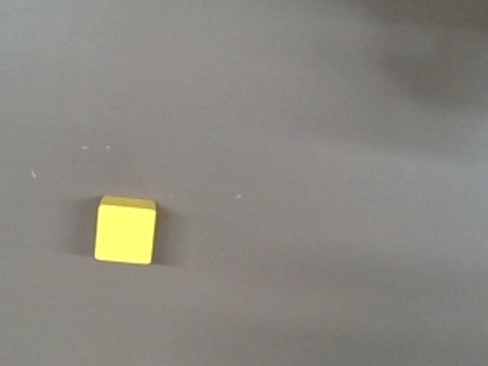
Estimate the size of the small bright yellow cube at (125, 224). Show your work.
Real span ≈ 5.7 cm
Opposite edges: (122, 262), (128, 198)
Apparent span = √((128 - 122)² + (262 - 198)²) = 64 px
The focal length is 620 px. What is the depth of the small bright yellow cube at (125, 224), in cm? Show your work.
Depth = focal length × real span / apparent span = 620 × 5.7 / 64 = 55.2 cm
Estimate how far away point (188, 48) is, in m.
0.570
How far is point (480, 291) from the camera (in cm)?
62.2
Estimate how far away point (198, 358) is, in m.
0.621
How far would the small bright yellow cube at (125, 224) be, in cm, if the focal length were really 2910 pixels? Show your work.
Depth = focal length × real span / apparent span = 2910 × 5.7 / 64 = 259.2 cm
